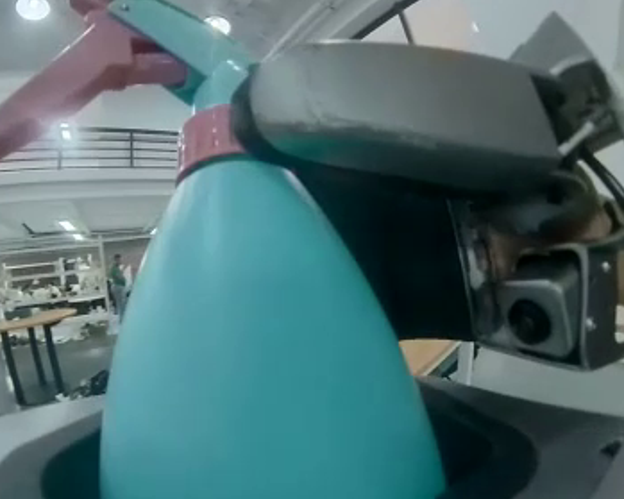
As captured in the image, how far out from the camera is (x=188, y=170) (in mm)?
71

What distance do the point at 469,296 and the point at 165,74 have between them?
0.139 meters

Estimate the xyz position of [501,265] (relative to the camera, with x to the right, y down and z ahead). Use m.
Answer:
(0.057, 0.004, 0.074)

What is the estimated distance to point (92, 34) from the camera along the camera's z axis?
7.4 centimetres

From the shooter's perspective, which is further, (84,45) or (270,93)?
(84,45)

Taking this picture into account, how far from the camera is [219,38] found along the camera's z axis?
0.298ft

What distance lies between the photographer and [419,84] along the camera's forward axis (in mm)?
46

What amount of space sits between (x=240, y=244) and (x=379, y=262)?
5.7cm

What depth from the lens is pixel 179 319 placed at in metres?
0.046

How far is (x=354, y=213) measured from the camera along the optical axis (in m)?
0.094

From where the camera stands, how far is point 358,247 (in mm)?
94

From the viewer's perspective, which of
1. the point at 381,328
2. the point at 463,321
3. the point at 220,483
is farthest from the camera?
the point at 463,321

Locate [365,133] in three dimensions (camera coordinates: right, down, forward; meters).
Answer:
(0.010, -0.021, 0.048)

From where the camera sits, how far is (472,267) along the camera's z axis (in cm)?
8.0

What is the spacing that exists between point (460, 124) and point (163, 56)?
0.366 ft

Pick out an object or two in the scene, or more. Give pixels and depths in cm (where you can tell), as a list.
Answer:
- pink trigger (47,102)
- pink collar (210,140): 7.1 cm

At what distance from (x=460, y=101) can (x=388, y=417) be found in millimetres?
58

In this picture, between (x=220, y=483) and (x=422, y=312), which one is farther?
(x=422, y=312)
